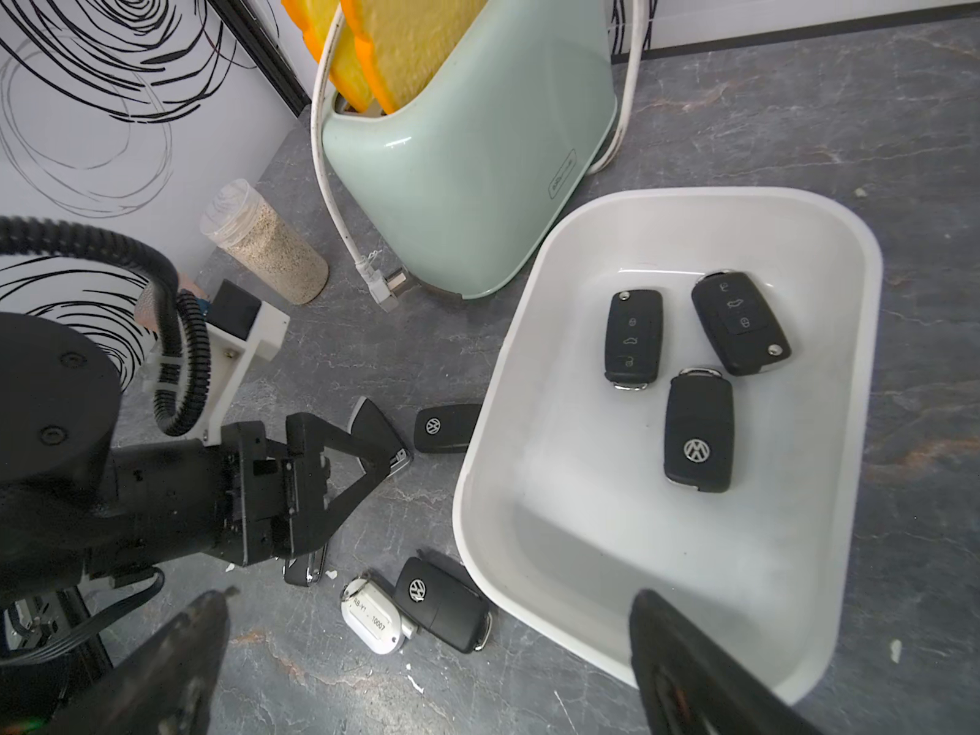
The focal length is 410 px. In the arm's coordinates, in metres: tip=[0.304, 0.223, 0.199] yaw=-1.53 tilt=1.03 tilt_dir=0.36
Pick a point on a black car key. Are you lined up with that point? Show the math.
Black car key: at (742, 327)
Going straight down, the gripper lands at: (576, 602)
Gap right in the image ≈ 0.119 m
Gap up in the image ≈ 0.135 m
Image right, in the arm's axes = (cos(yaw), sin(yaw)) = (cos(-1.53), sin(-1.53)) = (0.041, -0.999)
Image up, in the arm's axes = (-sin(yaw), cos(yaw)) = (0.999, 0.041)
Move = gap right · image right + gap up · image up = 0.119 · (0.041, -0.999) + 0.135 · (0.999, 0.041) = (0.140, -0.113) m
Target = tip + move = (0.304, 0.223) + (0.140, -0.113) = (0.444, 0.110) m
Distance to move = √(0.140² + (-0.113)²) = 0.180 m
Lined up (within 0.02 m)? 0.180 ≥ 0.02, so no
